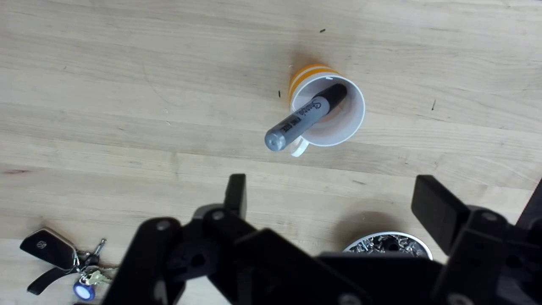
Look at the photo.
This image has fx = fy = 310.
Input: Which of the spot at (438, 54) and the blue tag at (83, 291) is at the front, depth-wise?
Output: spot at (438, 54)
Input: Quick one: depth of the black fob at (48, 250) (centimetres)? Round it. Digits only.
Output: 44
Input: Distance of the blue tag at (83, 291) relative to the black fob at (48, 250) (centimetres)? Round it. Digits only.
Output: 9
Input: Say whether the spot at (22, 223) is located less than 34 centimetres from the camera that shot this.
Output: No
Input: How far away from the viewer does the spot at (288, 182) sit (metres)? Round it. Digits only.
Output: 0.43
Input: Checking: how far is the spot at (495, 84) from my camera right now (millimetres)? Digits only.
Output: 381
